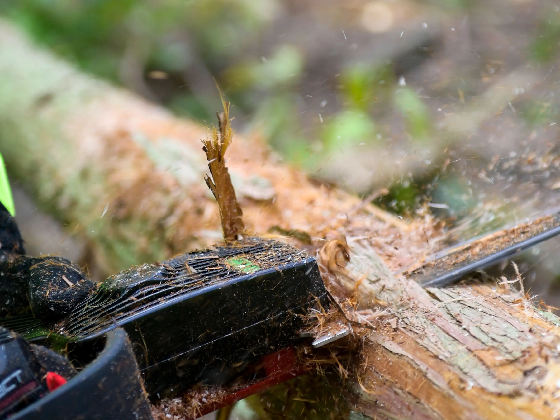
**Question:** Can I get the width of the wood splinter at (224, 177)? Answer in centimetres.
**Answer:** roughly 2.1 cm

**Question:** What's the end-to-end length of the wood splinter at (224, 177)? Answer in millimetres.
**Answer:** roughly 121 mm

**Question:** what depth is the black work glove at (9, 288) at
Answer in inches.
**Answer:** roughly 33.2 in

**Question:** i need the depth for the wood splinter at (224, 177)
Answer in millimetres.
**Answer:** roughly 888 mm

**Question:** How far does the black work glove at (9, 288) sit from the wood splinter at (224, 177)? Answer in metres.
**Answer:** roughly 0.200 m

